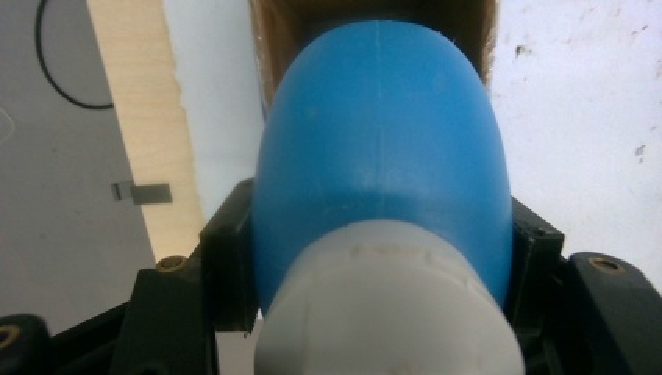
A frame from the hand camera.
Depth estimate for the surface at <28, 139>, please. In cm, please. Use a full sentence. The z-distance from the camera to the surface at <28, 139> is 102.8 centimeters.
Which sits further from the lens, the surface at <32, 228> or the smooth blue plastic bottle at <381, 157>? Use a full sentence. Between the surface at <32, 228> and the smooth blue plastic bottle at <381, 157>, the one that lies farther from the camera is the surface at <32, 228>.
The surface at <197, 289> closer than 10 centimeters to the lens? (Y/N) Y.
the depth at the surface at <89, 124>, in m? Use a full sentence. In this image, the depth of the surface at <89, 124> is roughly 0.997 meters.
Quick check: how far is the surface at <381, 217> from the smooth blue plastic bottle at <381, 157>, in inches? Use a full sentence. A string stretched from the surface at <381, 217> to the smooth blue plastic bottle at <381, 157> would measure 0.5 inches.
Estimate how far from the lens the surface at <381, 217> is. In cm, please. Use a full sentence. The surface at <381, 217> is at a depth of 6.7 centimeters.
